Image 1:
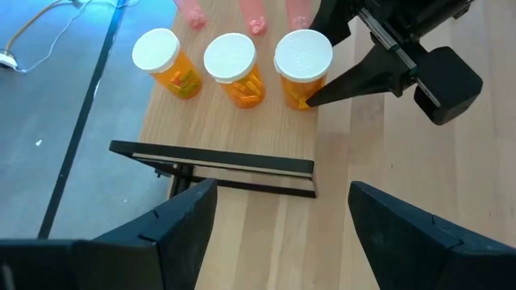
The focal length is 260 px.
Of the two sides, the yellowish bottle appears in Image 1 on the left.
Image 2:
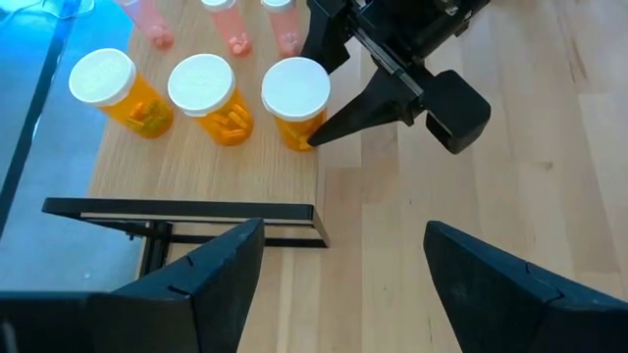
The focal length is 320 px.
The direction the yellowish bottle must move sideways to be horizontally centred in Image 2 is right.
